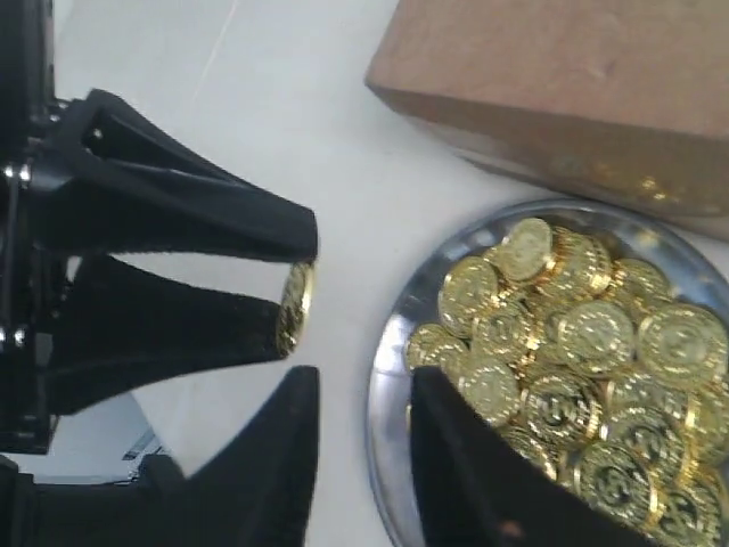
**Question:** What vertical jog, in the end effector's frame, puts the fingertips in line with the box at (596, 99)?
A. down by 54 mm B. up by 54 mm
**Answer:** B. up by 54 mm

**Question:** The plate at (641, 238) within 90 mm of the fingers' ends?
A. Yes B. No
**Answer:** B. No

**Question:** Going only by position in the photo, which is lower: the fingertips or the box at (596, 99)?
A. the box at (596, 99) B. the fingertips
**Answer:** B. the fingertips

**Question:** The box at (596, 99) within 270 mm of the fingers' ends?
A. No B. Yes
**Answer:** B. Yes

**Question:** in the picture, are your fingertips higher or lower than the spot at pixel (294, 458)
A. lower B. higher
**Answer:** B. higher

